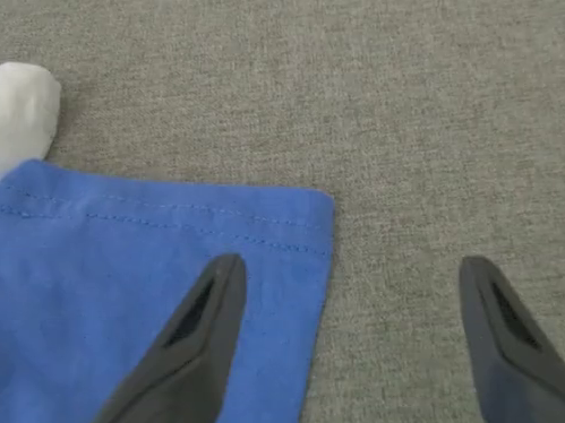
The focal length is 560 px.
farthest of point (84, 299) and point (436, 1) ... point (436, 1)
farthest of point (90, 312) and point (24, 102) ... point (24, 102)
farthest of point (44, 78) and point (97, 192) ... point (44, 78)
